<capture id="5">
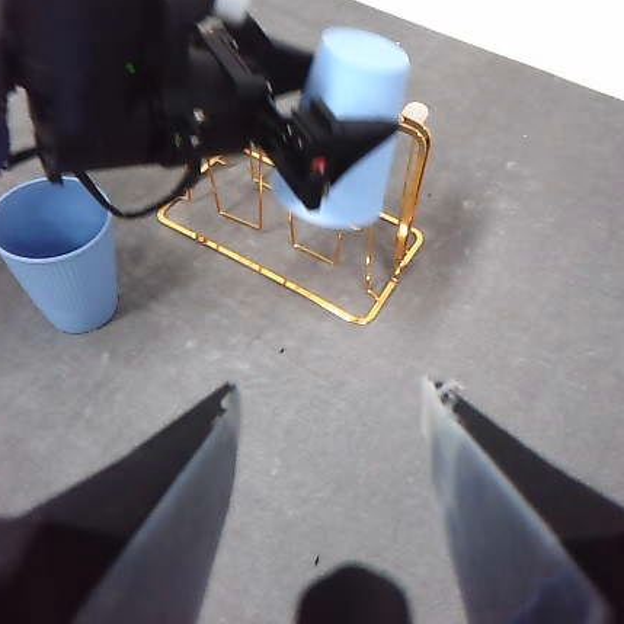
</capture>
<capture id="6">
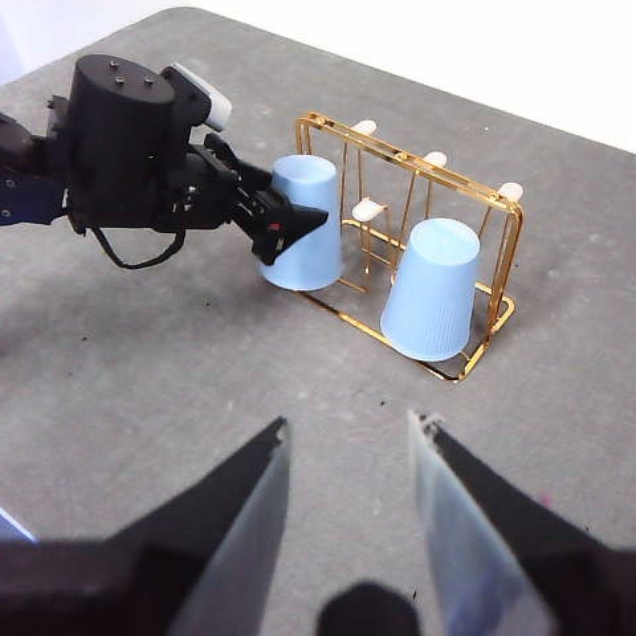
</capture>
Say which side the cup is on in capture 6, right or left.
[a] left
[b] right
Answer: b
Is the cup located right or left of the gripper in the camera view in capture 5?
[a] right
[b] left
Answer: b
